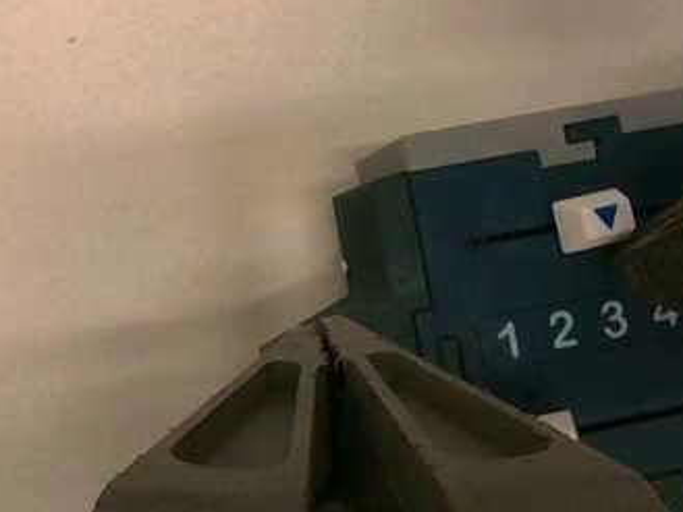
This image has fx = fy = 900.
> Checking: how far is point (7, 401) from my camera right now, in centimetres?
It's 32.4 centimetres away.
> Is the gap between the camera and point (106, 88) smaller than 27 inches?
yep
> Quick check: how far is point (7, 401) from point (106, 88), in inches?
approx 4.8 inches
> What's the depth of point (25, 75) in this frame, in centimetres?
I'd estimate 32.5 centimetres.
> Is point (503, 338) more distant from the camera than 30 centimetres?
nope
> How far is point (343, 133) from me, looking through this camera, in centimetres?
It's about 34.1 centimetres away.
